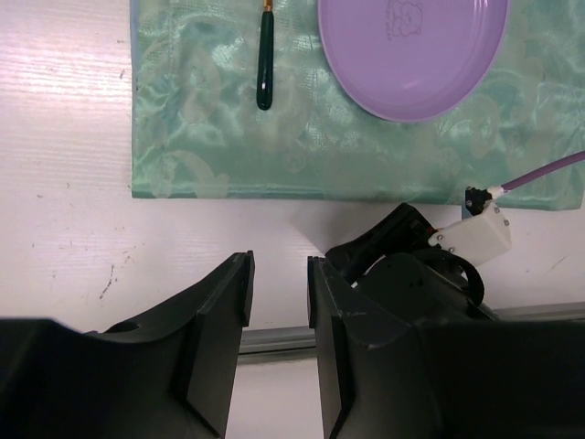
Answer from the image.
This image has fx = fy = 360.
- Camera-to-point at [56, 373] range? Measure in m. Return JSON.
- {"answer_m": 0.039}
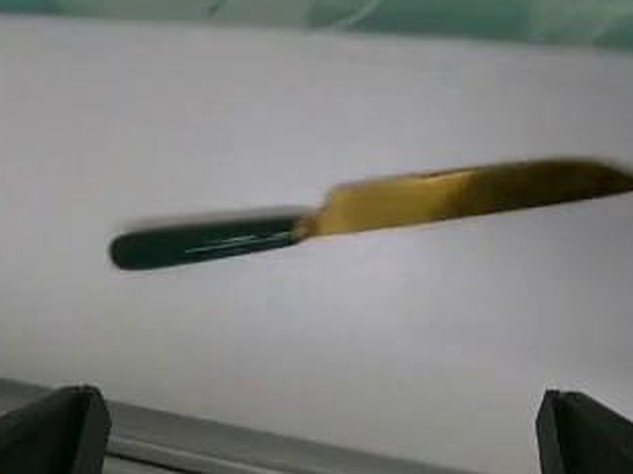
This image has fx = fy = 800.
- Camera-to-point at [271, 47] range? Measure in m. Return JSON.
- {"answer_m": 0.267}
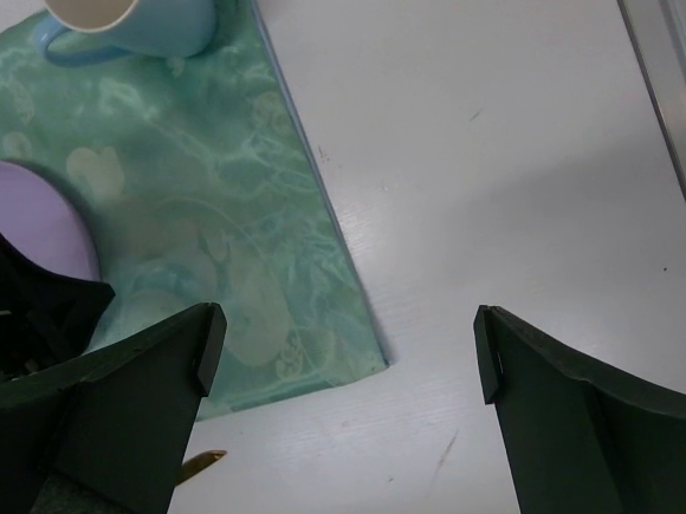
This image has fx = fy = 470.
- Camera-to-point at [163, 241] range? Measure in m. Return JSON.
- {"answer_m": 0.412}
